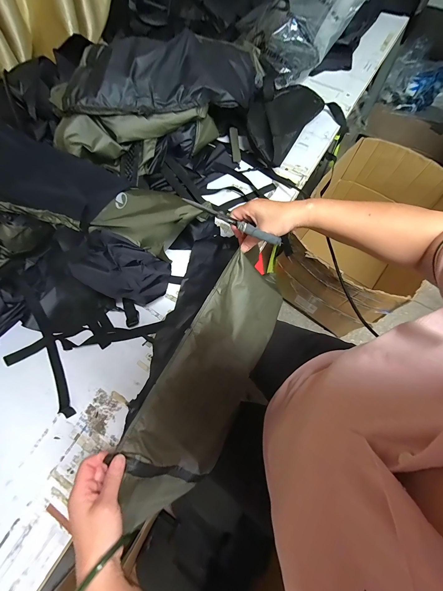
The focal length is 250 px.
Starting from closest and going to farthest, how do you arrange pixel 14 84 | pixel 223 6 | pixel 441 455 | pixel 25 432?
1. pixel 441 455
2. pixel 25 432
3. pixel 14 84
4. pixel 223 6

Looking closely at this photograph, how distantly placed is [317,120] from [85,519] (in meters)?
0.951

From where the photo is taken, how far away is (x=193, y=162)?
61.5 cm

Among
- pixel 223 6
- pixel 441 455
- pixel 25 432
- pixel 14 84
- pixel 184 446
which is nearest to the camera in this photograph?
pixel 441 455

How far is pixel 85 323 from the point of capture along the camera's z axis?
19.95 inches

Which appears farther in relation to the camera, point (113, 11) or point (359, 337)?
point (359, 337)

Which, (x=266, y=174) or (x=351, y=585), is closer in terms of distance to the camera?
(x=351, y=585)

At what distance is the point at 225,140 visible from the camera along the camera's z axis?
66.6 centimetres

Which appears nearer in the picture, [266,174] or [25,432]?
[25,432]

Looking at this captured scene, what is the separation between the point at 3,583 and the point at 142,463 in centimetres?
29.7

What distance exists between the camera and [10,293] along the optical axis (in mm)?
482

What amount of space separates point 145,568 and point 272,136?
4.417ft

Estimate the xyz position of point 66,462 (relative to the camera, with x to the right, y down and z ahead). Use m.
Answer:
(-0.267, 0.287, 0.430)

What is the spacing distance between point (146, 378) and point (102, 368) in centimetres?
9.2

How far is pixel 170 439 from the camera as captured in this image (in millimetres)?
375

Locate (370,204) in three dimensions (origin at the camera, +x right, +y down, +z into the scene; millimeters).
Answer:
(217, -133, 364)

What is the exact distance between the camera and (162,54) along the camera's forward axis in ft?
1.648

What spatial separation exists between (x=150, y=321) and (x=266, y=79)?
587 millimetres

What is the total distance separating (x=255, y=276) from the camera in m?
0.478

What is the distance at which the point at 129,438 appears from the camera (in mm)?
351

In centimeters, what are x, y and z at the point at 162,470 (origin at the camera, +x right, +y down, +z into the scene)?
(-9.2, 27.1, 38.6)

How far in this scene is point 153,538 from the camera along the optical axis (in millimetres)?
851

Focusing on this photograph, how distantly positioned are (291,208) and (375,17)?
37.07 inches
